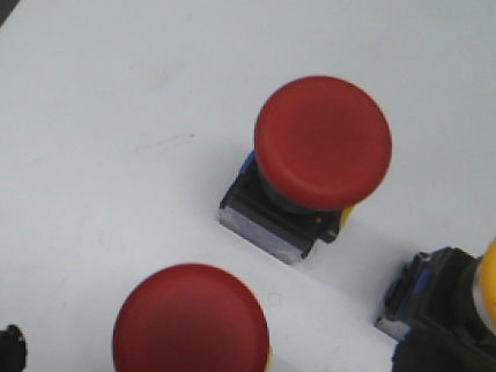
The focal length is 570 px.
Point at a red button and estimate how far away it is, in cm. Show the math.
Position in the image: (192, 347)
Edges: (113, 344), (268, 344)
Span in the image = 268 - 113 = 155 px
Physical span ≈ 3.8 cm
Distance from the camera = focal length · physical span / span in the image = 570 · 3.8 / 155 = 14.0 cm
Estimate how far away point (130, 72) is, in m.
0.236
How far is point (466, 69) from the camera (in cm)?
25.3
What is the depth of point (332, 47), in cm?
24.9
